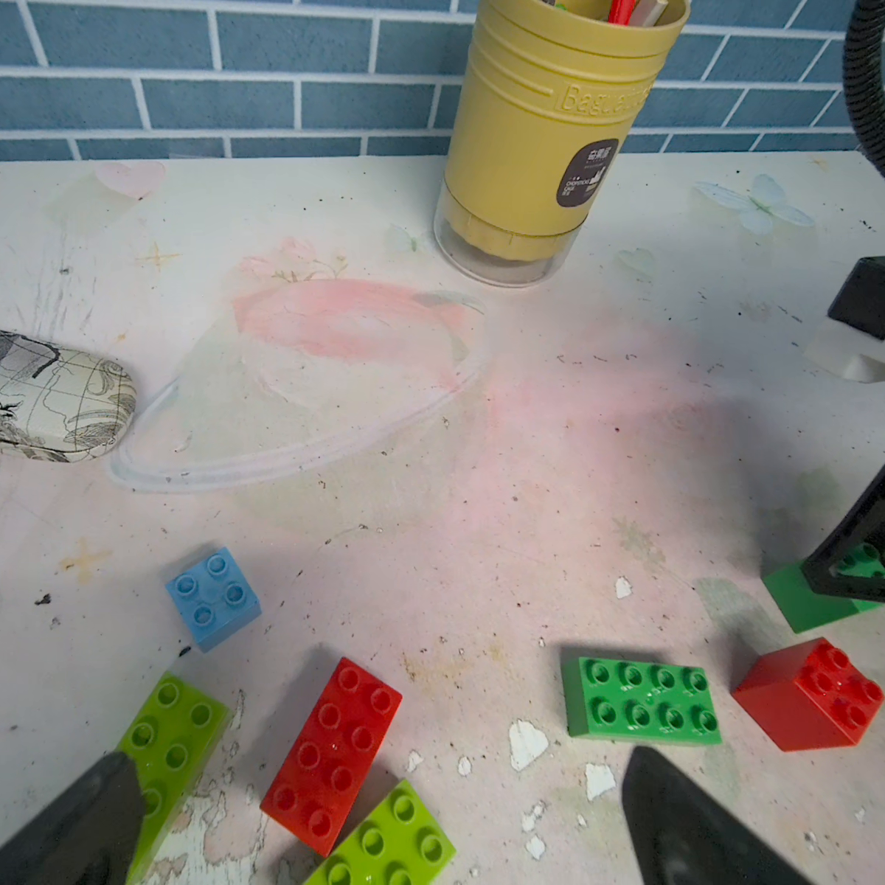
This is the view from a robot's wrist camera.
<question>hey which is nearer the gripper tips, the red oblong brick at x=332, y=754 or the light-blue brick at x=212, y=598? Answer in JSON.</question>
<answer>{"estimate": "red oblong brick"}</answer>
